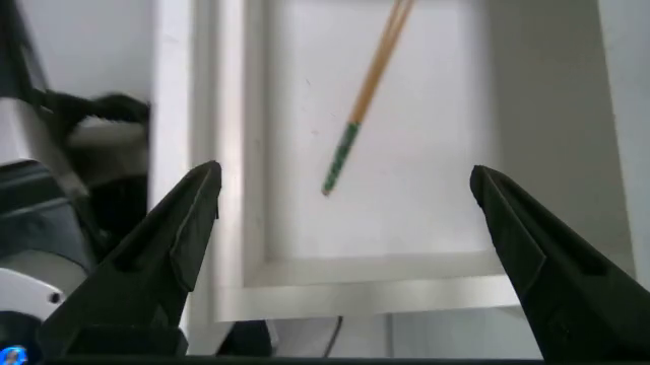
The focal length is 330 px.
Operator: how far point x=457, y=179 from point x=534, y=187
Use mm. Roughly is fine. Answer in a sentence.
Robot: They're about 73 mm apart.
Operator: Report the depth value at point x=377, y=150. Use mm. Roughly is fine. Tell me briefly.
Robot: Close to 339 mm.
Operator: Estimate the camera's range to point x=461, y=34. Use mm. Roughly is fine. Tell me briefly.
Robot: 364 mm, roughly.
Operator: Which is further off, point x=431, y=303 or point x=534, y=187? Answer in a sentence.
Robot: Point x=534, y=187 lies farther out.
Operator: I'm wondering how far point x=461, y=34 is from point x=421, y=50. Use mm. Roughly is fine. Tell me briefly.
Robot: About 49 mm, straight-line.
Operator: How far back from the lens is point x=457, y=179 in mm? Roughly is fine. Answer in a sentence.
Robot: It's roughly 339 mm from the lens.
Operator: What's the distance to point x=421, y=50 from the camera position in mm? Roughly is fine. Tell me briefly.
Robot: Approximately 359 mm.
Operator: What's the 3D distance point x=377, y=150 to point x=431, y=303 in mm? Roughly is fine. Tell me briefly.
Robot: ~177 mm
